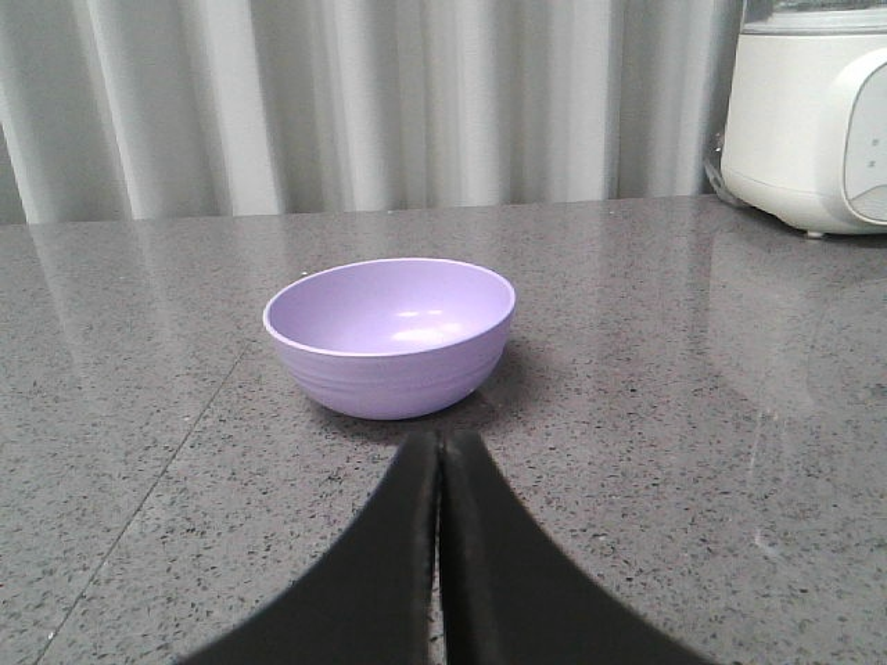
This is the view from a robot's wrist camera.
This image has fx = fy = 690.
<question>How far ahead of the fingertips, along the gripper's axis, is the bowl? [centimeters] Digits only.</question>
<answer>28.0</answer>
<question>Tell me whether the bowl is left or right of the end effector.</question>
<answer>left</answer>
